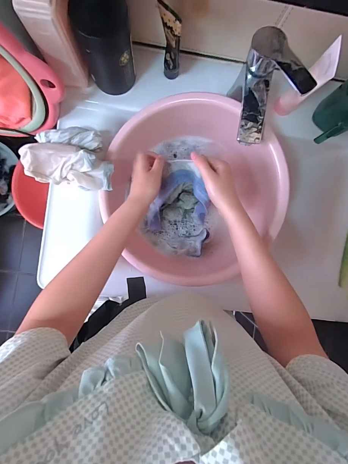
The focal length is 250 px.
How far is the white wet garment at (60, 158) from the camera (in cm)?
45.7
